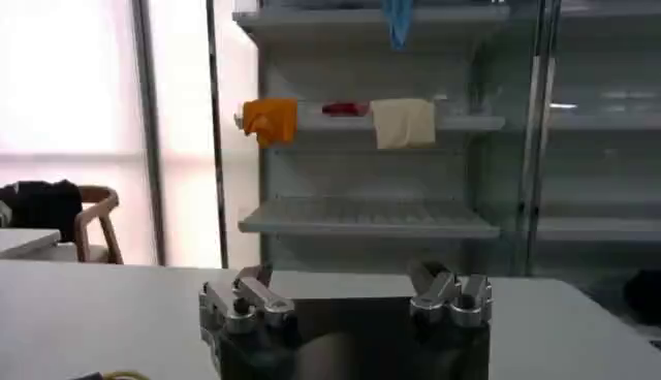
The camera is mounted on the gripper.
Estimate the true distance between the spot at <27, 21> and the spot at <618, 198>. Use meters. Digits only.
3.01
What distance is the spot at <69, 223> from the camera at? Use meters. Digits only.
1.71
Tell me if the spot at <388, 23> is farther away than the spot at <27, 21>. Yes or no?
No.
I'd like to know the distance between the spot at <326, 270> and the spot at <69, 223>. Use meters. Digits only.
1.32
